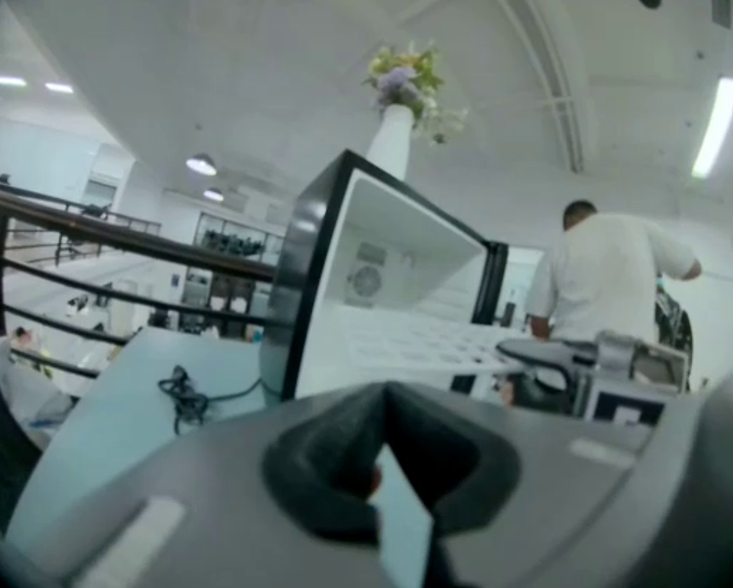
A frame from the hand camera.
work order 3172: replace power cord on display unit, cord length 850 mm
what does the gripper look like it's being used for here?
it seems to be working at a small open fridge-like appliance, maybe to put something in or take something out.

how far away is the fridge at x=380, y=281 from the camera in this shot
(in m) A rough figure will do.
0.6 metres

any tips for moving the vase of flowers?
grip the vase gently around its body and keep it upright so it doesn't tip or hurt the flowers.

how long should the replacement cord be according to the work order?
the work order says the cord should be 850 mm long.

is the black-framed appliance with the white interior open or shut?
wide open

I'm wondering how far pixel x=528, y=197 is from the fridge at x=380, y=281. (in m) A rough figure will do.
3.5 metres

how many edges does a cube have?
a cube has 12 edges.

